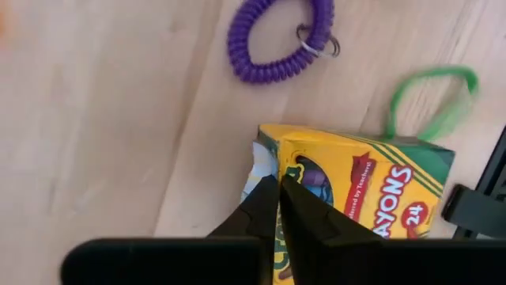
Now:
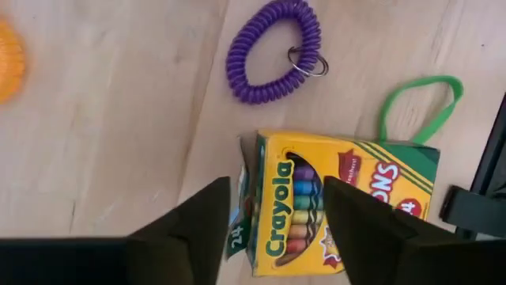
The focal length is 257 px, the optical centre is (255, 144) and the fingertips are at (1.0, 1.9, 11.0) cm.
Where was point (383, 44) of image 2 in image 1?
[399, 26]
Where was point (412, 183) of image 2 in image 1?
[423, 186]
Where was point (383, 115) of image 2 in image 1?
[394, 106]
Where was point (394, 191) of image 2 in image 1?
[404, 195]
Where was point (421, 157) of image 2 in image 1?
[437, 160]
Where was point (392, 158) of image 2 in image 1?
[407, 161]
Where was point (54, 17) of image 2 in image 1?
out of view
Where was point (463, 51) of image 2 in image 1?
[484, 39]
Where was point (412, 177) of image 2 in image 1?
[424, 180]
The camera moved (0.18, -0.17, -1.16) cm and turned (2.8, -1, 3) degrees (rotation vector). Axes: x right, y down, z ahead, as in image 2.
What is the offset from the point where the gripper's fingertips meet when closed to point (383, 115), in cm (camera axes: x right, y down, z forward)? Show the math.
Match in image 1: (394, 106)
Lens distortion: small
With the camera's turn undone = (394, 106) rotated by (-2.8, 1, -3) degrees = (397, 111)
Parallax in x = 397 - 383 = 14 px
Pixels from centre = 397 - 255 = 142 px
Depth = (focal length × move right - pixels from centre × move ahead) / parallax = (257 × 0.18 - 142 × (-1.16)) / 14 = (46.26 - (-164.72)) / 14 = 210.98 / 14 = 15.1 cm
Right of the camera = (x - centre x) × depth / focal length = (383 - 255) × 15.1 / 257 = 7.5 cm
Down from the camera = (y - centre y) × depth / focal length = (115 - 144) × 15.1 / 257 = -1.7 cm
Offset = (right, down, depth) - fingertips = (7.5, -1.7, 15.1) - (1.0, 1.9, 11.0) = (6.5, -3.6, 4.1) cm
Between the fingers? no
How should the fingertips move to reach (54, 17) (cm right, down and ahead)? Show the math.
Match in image 1: out of view, so can't triangulate
Estimated depth ≈ 11.7 cm
Right of the camera = (x - centre x) × depth / focal length = (54 - 255) × 11.7 / 257 = -9.2 cm
Down from the camera = (y - centre y) × depth / focal length = (17 - 144) × 11.7 / 257 = -5.8 cm
Offset = (right, down, depth) - fingertips = (-9.2, -5.8, 11.7) - (1.0, 1.9, 11.0) = (-10.2, -7.7, 0.7) cm
Between the fingers? no
